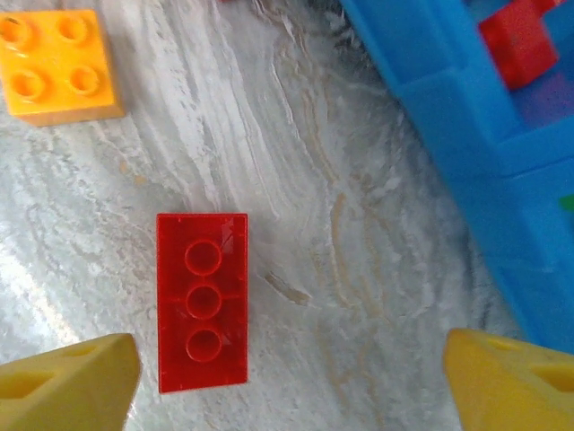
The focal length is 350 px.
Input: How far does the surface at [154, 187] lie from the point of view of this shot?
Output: It's roughly 0.140 m from the lens.
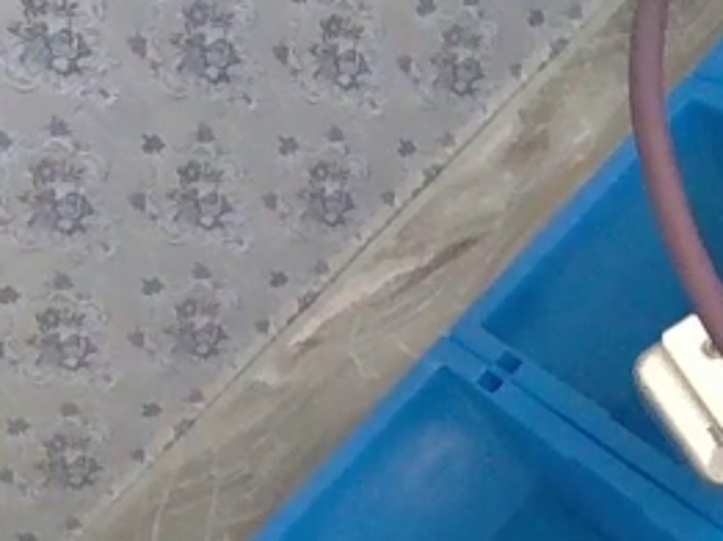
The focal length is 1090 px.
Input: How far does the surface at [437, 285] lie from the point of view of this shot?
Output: It's roughly 0.645 m from the lens.
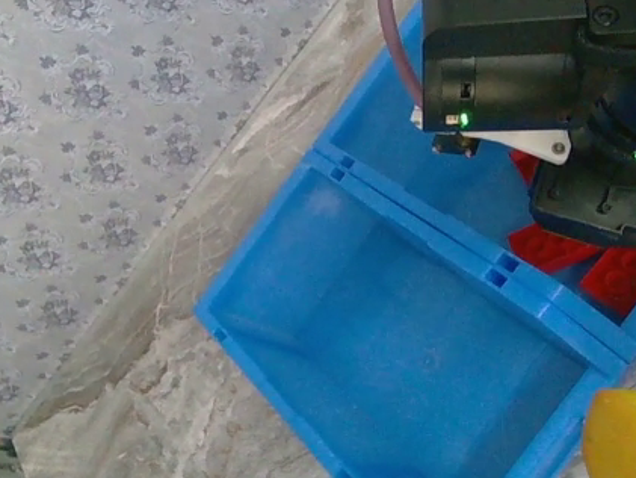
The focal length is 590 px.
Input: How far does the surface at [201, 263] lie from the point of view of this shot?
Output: It's roughly 0.617 m from the lens.
